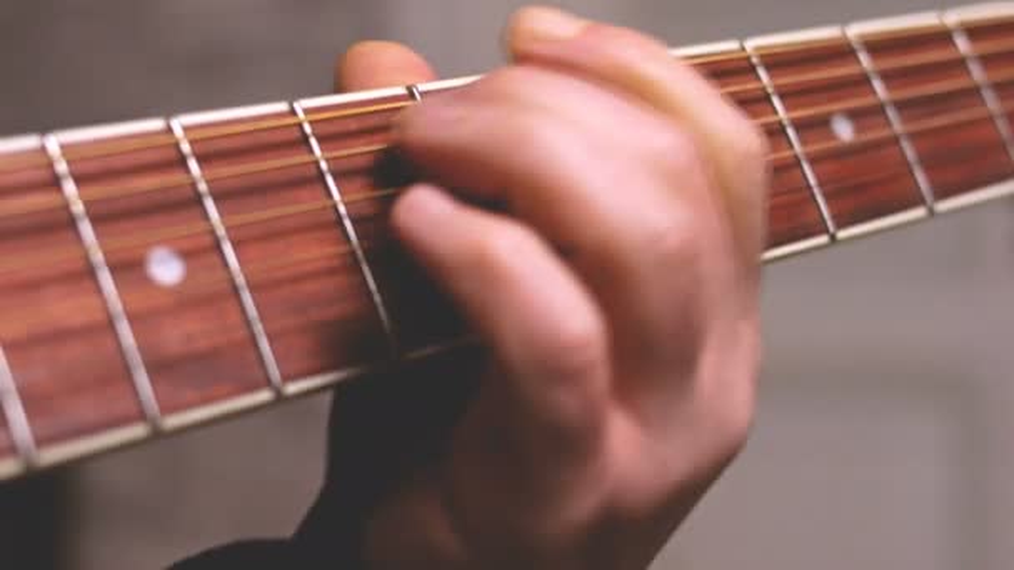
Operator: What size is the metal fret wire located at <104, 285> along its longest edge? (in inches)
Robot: Physically, the metal fret wire located at <104, 285> is about 2.0 in in length.
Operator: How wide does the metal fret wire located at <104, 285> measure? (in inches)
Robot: The physical width of the metal fret wire located at <104, 285> comes out to 0.1 in.
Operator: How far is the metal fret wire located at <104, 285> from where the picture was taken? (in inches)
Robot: The metal fret wire located at <104, 285> sits 12.3 in from the camera.
